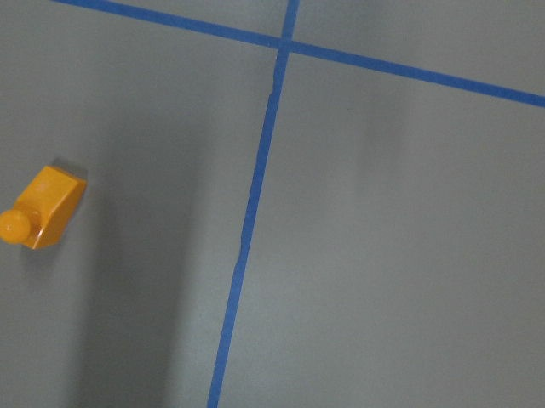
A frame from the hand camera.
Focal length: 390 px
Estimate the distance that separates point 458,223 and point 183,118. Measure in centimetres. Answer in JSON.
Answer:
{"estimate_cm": 27.4}
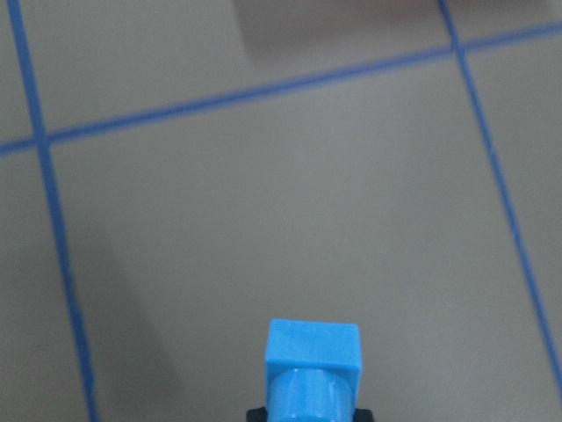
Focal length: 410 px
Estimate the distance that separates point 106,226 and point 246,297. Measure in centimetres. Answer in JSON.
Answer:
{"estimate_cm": 12.6}
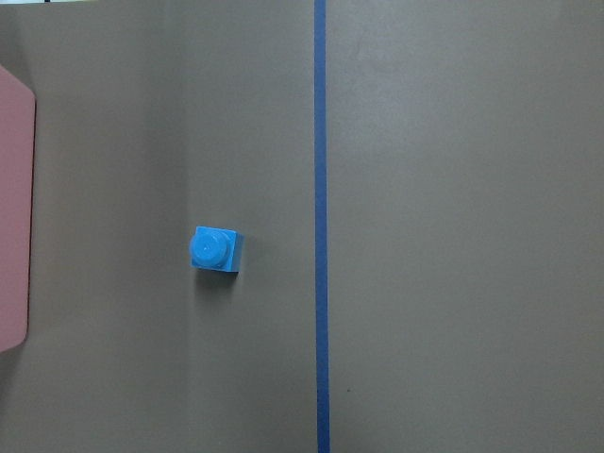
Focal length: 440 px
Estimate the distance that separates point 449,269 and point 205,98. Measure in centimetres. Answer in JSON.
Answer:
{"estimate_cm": 25.4}
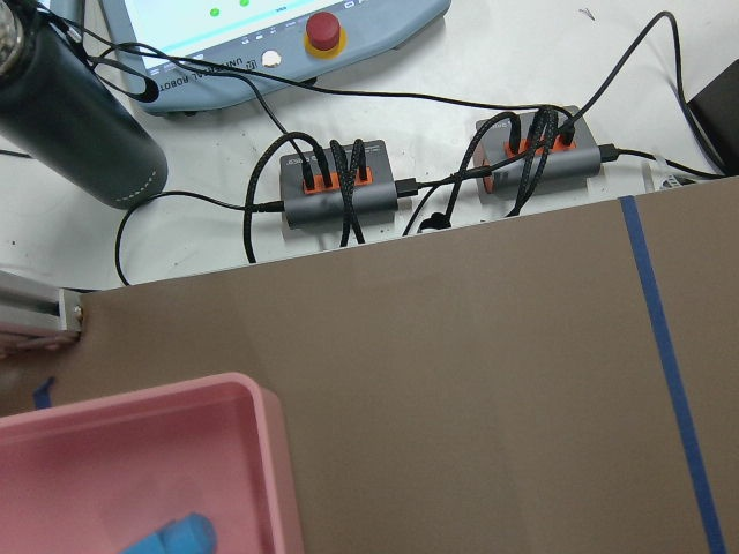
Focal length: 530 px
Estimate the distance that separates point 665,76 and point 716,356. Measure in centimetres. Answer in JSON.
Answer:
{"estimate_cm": 29.0}
